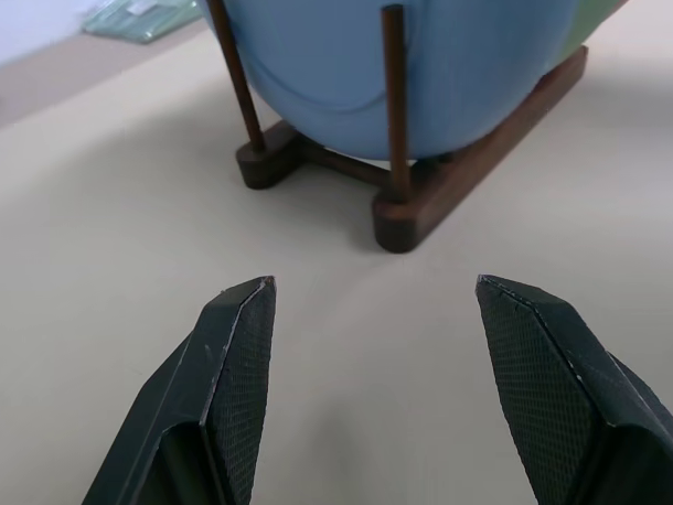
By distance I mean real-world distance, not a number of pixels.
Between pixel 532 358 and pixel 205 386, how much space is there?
5.5 cm

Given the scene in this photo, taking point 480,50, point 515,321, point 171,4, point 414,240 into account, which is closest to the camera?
point 515,321

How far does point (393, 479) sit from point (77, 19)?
675 mm

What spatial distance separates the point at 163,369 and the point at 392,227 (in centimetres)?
13.7

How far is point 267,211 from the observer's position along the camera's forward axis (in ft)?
0.771

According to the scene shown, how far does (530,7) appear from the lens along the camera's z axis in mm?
135

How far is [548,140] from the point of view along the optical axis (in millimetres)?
253

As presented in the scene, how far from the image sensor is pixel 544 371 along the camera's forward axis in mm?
72

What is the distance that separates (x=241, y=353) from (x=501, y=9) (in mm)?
129

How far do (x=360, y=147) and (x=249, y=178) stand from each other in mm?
76

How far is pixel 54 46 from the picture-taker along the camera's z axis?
54.1 cm

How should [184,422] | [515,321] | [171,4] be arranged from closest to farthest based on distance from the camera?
[184,422] < [515,321] < [171,4]

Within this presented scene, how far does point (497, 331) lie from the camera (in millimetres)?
94

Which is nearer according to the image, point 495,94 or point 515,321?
point 515,321

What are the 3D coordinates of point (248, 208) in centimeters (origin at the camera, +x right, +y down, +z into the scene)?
(-4.8, -2.4, 23.9)

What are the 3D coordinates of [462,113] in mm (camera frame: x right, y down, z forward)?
(48, -53, 166)

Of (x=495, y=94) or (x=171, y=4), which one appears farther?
(x=171, y=4)

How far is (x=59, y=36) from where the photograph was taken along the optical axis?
0.554m

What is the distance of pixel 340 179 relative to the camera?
24.7cm

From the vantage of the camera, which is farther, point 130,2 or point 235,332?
point 130,2

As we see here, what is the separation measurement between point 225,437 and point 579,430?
5.2 cm

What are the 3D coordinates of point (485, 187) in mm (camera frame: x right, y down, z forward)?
(78, -34, 227)

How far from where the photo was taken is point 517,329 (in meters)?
0.082
